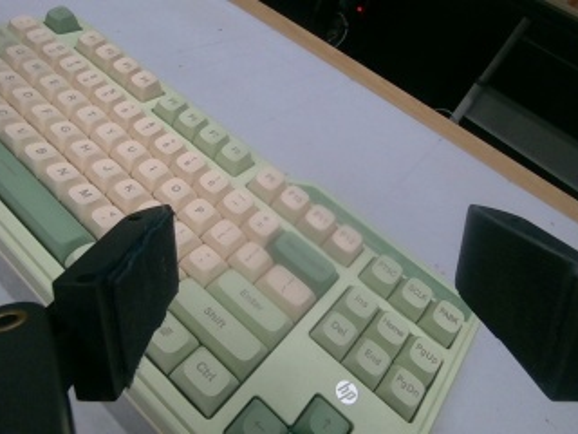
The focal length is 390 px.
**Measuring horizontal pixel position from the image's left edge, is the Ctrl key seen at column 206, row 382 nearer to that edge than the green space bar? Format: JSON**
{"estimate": "no"}

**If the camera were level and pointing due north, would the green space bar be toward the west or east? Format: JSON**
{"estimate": "west"}

